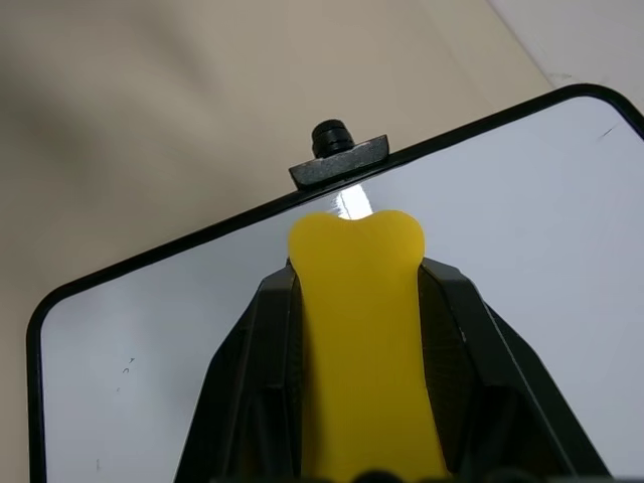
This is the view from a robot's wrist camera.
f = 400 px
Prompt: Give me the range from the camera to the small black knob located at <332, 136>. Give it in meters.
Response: Roughly 0.115 m from the viewpoint.

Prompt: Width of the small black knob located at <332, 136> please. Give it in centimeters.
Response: Probably around 1.1 cm.

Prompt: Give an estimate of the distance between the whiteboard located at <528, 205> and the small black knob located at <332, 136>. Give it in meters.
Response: roughly 0.059 m

